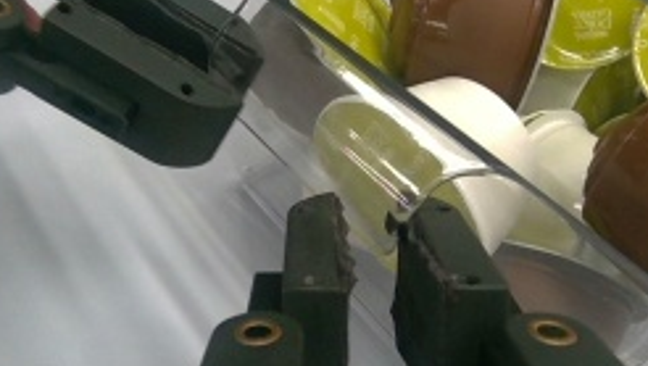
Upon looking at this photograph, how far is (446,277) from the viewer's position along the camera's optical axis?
7.3cm

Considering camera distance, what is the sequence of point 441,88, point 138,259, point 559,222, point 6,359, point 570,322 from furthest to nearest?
point 138,259
point 6,359
point 441,88
point 559,222
point 570,322

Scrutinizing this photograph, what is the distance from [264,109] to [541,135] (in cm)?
5.9

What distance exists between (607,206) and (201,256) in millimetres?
141

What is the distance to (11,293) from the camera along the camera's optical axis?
0.195m

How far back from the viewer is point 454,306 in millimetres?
71

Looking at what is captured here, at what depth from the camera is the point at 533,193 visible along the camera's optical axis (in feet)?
0.304

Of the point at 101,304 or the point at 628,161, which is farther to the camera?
the point at 101,304

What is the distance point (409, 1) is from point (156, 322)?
0.421 ft

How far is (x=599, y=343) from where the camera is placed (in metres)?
0.066

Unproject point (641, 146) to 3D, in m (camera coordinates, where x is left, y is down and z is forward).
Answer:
(-0.053, -0.006, 0.097)

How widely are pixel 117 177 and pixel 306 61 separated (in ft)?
0.467

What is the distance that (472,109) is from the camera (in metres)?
0.105

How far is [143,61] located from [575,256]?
8.3 cm

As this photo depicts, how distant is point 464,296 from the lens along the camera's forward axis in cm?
7.1

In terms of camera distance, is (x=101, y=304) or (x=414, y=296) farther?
(x=101, y=304)

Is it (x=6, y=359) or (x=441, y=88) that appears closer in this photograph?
(x=441, y=88)

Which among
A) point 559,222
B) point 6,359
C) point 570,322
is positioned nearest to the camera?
point 570,322

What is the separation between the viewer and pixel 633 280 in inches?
3.27

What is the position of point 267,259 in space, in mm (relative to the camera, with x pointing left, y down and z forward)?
(20, 27, 202)

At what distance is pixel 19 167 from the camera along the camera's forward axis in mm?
233

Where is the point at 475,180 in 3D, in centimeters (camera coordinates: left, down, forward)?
(-2.5, 0.0, 9.5)

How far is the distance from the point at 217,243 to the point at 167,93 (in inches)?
4.26
